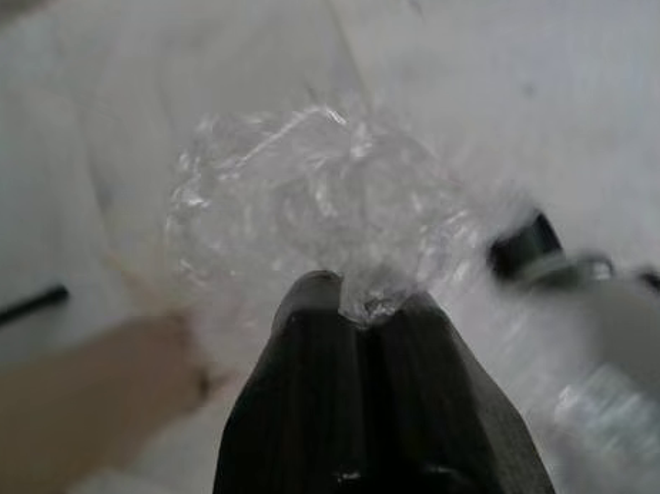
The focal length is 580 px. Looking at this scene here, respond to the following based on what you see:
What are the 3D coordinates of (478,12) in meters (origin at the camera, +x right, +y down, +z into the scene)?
(0.157, -0.250, 0.614)

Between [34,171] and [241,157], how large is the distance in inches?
31.78

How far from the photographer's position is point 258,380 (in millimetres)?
67

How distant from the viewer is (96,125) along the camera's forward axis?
2.570 ft

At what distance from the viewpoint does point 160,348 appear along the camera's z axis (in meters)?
0.540

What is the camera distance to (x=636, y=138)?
58.7 cm

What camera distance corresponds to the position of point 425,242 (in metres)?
0.098

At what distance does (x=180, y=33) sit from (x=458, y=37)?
341mm

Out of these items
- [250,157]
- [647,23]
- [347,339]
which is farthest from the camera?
[647,23]

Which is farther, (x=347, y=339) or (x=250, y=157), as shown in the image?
(x=250, y=157)

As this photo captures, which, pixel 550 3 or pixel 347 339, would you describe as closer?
pixel 347 339

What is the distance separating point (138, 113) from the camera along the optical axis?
759mm

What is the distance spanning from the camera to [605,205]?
1.966 feet

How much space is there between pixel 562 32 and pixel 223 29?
384 millimetres

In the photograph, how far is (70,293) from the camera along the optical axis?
82.3 centimetres

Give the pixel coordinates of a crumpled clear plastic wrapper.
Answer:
[304, 198]

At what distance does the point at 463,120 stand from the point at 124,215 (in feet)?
1.544

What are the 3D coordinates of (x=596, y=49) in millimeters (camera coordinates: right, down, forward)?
(269, -201, 588)
